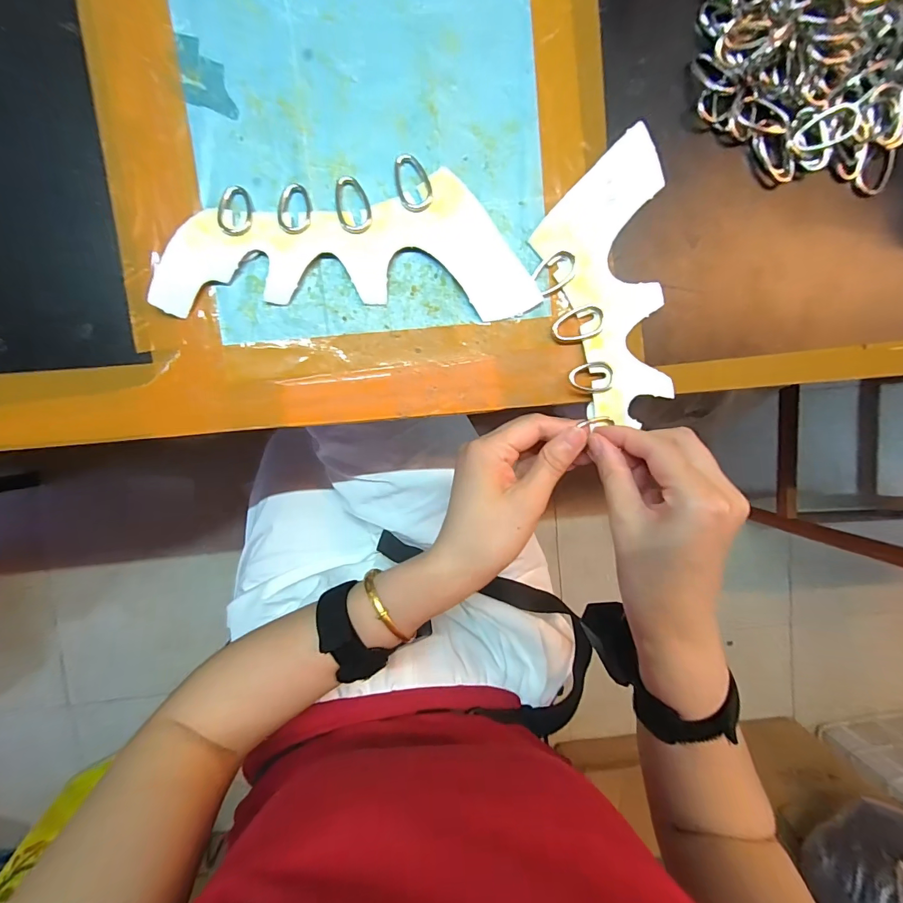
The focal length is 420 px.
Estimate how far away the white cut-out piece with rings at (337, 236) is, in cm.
25.0
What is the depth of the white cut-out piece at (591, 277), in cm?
26.1
